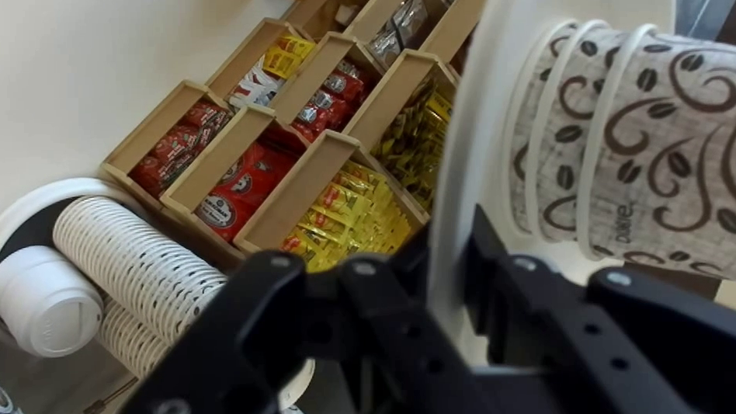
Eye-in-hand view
[request] Q: distance between the surface at (457, 185) and the surface at (25, 25) in m? Just the number.
[reply] 0.624
[request] Distance from the surface at (175, 280) to the surface at (405, 154) in m? Just the number.
[reply] 0.290
[request] what is distance between the surface at (76, 53) and the surface at (72, 161)
(Unit: m) Just the number.
[reply] 0.131
[request] Compute the depth of the surface at (405, 154) in camera coordinates. (Unit: m) Just the number.
[reply] 0.664
